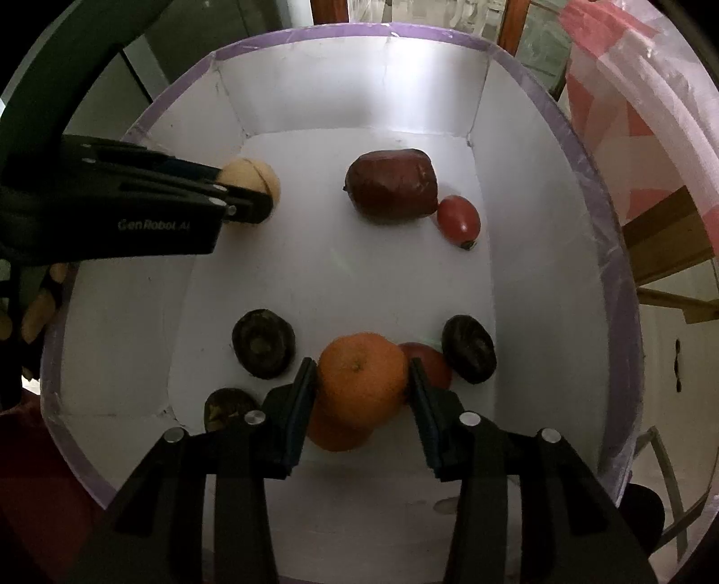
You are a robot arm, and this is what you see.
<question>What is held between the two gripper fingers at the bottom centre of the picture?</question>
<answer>An orange citrus fruit, like a tangerine</answer>
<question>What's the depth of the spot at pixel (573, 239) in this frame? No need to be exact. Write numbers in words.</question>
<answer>Nine centimetres.</answer>
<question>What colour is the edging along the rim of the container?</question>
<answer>Purple</answer>
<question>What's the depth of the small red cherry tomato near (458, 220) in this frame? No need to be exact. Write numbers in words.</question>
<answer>Seventeen centimetres.</answer>
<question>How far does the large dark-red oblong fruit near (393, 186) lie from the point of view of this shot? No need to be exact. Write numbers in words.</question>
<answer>Sixteen centimetres.</answer>
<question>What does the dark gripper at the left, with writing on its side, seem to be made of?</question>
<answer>Black plastic</answer>
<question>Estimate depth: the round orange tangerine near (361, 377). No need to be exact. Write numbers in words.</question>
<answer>Ten centimetres.</answer>
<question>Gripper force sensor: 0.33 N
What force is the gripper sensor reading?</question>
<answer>The gripper force sensor reads 0.33 N.</answer>
